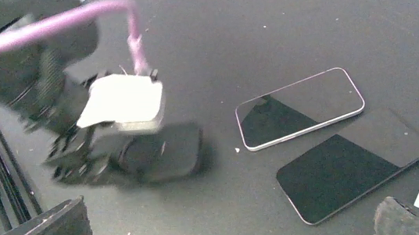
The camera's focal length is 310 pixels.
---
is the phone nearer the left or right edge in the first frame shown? Right.
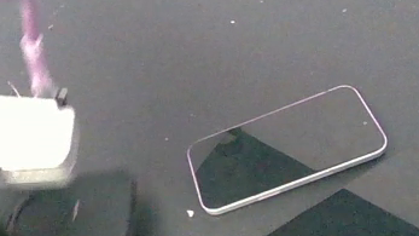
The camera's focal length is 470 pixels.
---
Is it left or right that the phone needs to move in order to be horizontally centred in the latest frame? Left.
